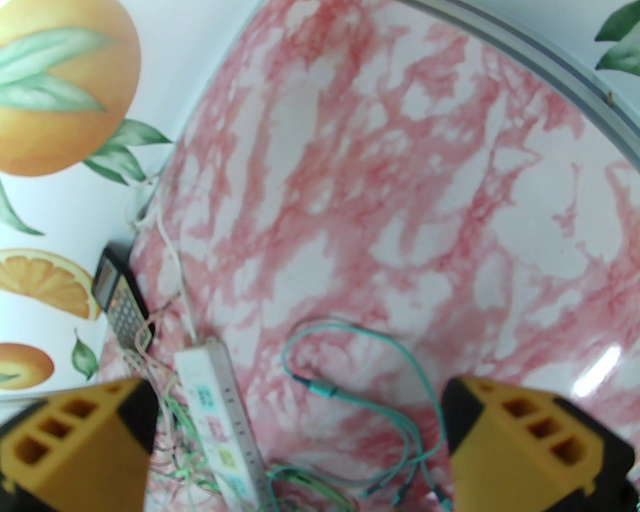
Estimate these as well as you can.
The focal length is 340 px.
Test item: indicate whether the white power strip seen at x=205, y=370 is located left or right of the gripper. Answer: left
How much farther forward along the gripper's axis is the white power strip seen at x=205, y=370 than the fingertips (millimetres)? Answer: 179 mm
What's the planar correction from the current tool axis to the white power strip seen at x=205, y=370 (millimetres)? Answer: left by 107 mm, then down by 198 mm
